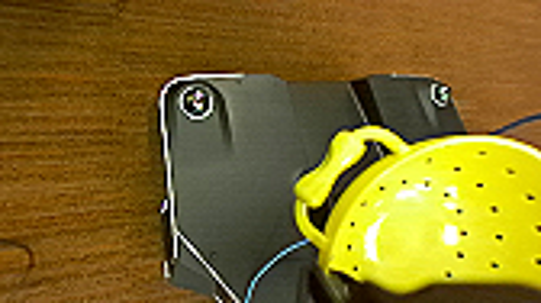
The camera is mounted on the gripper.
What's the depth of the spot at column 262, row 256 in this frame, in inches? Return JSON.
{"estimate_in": 16.3}

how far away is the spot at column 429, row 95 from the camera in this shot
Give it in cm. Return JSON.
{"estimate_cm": 66.1}

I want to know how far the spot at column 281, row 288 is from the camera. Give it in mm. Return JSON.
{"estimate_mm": 409}

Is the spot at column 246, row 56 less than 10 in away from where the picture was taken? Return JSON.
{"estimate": false}

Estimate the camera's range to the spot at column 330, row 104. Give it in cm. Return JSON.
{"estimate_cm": 62.4}

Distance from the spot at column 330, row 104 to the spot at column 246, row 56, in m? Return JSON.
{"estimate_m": 0.248}

